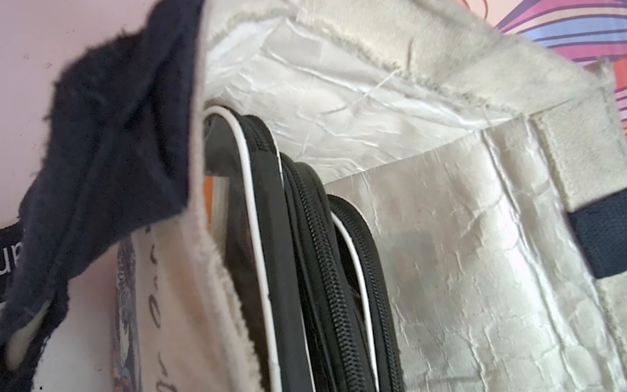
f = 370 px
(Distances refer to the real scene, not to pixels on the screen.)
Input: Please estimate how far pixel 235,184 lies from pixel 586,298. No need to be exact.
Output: Best guess: 19cm.
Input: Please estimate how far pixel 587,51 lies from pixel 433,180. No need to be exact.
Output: Best guess: 35cm.
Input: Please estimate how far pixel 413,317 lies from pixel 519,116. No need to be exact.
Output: Best guess: 14cm.
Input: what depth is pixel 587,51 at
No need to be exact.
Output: It's roughly 46cm from the lens.
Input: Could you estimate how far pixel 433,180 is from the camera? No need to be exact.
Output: Roughly 23cm from the viewpoint.
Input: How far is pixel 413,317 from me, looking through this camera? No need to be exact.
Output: I'd say 26cm.
